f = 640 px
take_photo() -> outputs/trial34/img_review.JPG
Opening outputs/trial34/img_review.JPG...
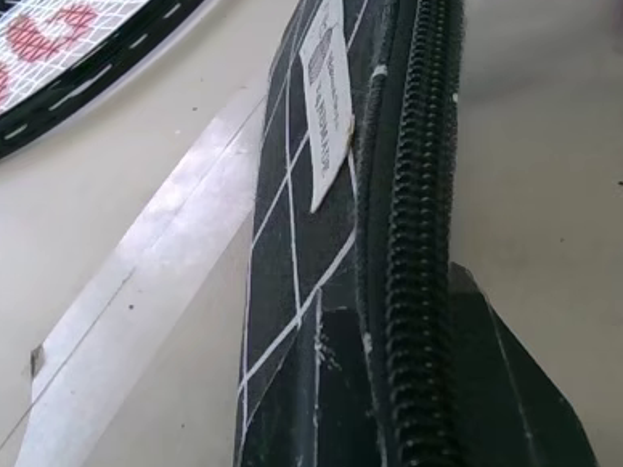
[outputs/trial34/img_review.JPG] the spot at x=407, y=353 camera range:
6.0 cm
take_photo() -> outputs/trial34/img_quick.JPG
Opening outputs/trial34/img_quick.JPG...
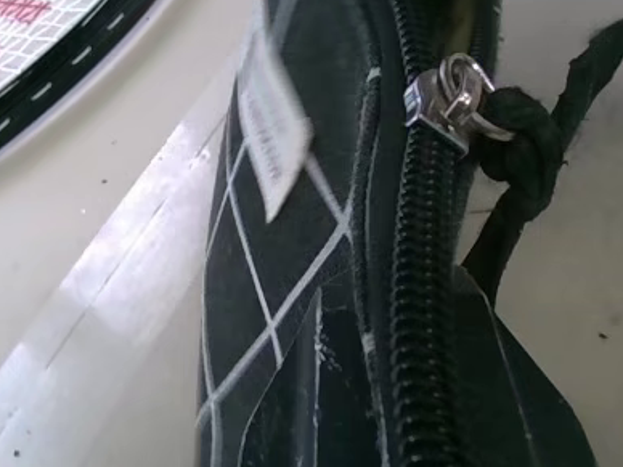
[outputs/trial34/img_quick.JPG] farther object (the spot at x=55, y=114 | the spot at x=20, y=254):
The spot at x=55, y=114
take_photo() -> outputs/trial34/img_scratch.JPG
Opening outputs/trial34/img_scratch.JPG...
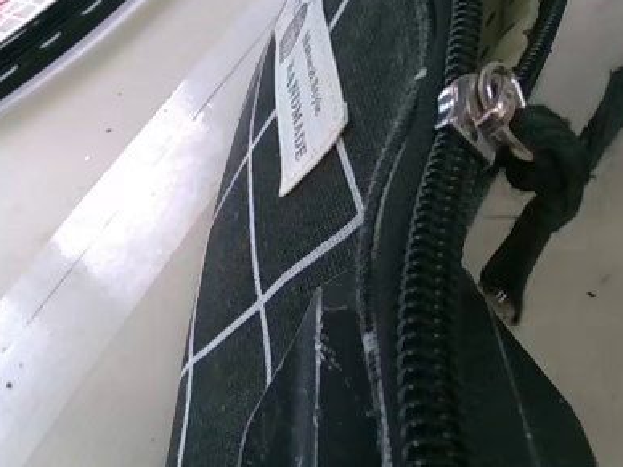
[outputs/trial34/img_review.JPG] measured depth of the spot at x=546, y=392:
6.5 cm
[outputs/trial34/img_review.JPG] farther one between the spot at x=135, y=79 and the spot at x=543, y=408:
The spot at x=135, y=79
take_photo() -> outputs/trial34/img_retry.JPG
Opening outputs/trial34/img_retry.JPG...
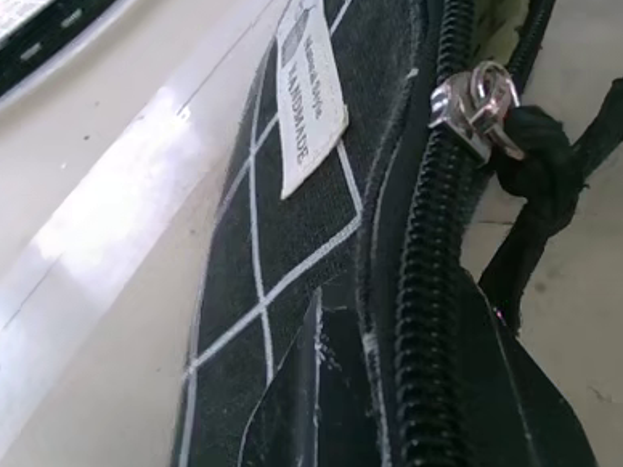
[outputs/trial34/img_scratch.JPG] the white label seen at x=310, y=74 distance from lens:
14.7 cm
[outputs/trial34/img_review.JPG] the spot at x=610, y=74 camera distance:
18.9 cm
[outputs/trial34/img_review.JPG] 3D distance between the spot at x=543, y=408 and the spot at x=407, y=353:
1.6 cm
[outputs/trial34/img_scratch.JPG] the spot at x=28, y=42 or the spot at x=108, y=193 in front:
The spot at x=108, y=193
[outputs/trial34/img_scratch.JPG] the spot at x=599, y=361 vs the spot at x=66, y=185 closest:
The spot at x=599, y=361
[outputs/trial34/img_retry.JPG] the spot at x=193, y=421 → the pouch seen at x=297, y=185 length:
6.3 cm
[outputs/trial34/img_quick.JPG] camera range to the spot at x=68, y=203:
27.2 cm
